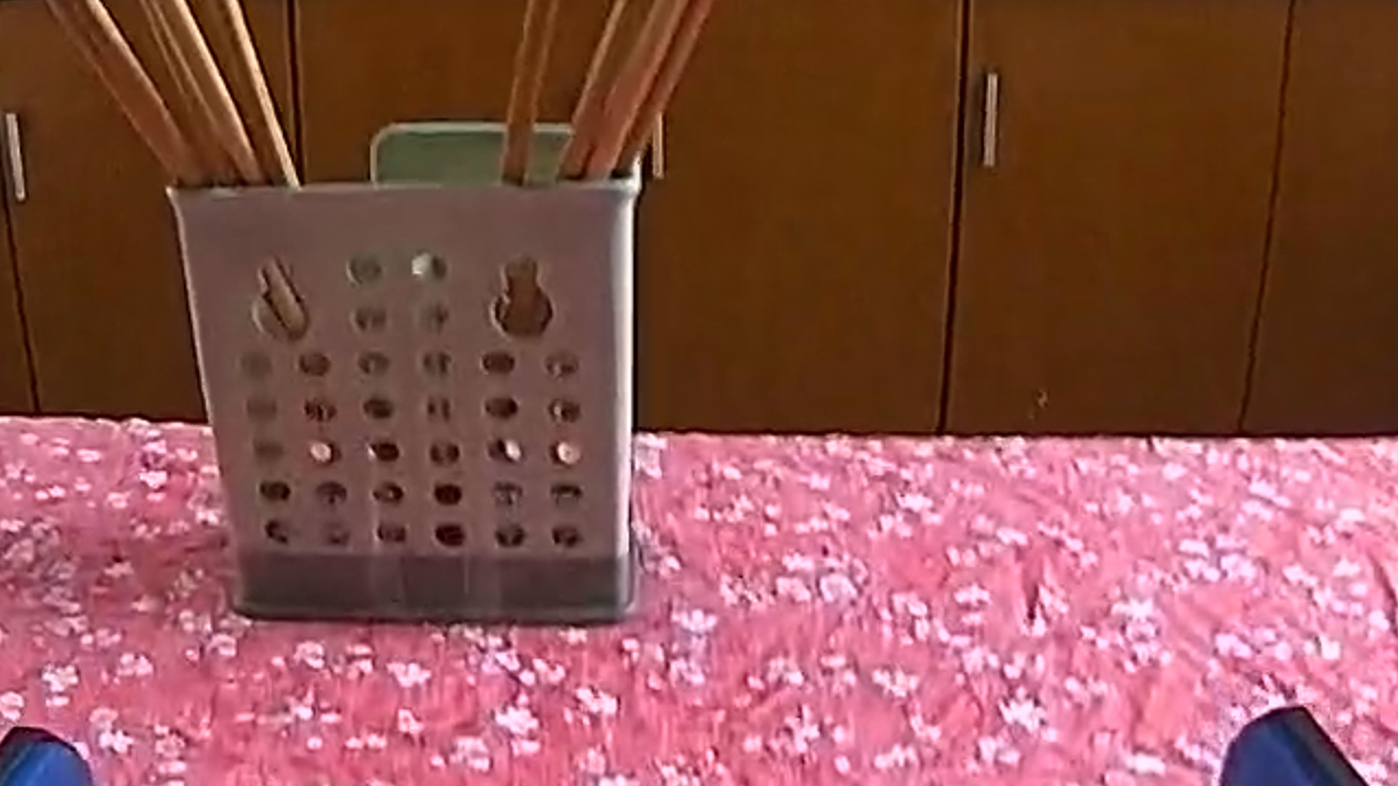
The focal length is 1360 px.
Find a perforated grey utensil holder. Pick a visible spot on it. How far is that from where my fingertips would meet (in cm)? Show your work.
Where the fingertips would meet: at (674, 717), depth ≈ 12.9 cm
Perforated grey utensil holder: at (415, 357), depth ≈ 38.8 cm
Forward = object depth - fingertip depth = 38.8 - 12.9 = 25.9 cm
Right of the fingertips ≈ -7.3 cm
Down from the fingertips ≈ -3.3 cm
Total distance = sqrt(forward^2 + right^2 + down^2) = sqrt(25.9^2 + (-7.3)^2 + (-3.3)^2) = 27.1 cm
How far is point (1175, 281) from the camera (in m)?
1.613
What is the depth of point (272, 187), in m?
0.375
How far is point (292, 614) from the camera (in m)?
0.421
